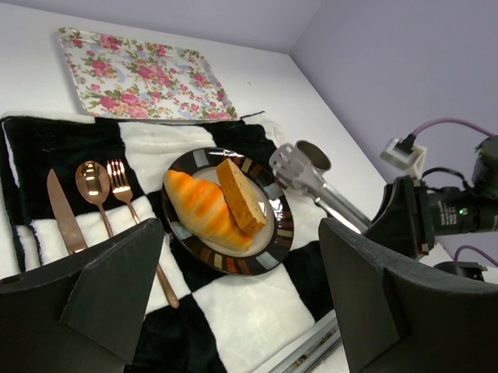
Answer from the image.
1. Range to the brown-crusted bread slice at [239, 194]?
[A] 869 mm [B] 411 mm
[B]
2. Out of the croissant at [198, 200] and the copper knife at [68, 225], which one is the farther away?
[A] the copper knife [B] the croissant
[B]
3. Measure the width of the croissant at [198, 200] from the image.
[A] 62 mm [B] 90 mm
[A]
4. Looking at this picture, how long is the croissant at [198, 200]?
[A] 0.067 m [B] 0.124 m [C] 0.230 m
[B]
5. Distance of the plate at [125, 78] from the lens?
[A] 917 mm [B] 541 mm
[B]
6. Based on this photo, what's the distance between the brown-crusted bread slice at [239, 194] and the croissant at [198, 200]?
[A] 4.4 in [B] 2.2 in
[B]
